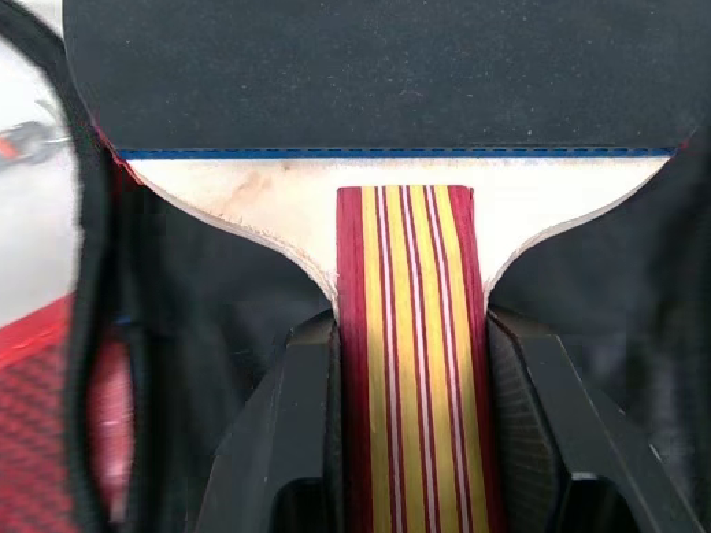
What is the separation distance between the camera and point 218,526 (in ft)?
0.183

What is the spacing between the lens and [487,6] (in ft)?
0.369

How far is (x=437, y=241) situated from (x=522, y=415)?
0.035 m

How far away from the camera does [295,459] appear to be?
60 millimetres

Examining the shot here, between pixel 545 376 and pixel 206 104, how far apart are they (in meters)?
0.081

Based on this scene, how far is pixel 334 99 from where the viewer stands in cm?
10.9

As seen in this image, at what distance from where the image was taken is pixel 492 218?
101 millimetres

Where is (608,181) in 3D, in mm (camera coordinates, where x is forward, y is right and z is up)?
(107, 50, 17)

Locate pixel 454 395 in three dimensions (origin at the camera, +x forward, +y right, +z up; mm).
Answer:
(80, 15, -19)

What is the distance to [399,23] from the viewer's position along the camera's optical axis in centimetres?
11.1

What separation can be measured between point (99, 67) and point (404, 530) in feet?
0.332

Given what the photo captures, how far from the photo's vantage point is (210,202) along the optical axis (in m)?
0.101

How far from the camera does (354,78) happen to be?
4.32 inches

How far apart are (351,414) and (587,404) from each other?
0.032 metres

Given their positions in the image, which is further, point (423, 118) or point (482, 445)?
point (423, 118)

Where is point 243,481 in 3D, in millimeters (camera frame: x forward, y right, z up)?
(60, -13, -24)

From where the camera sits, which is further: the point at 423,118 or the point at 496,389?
the point at 423,118

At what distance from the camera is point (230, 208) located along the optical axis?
100 mm

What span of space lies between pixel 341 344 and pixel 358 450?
17 millimetres

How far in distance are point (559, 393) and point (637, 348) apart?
0.072 metres

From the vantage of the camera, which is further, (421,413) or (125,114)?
(125,114)
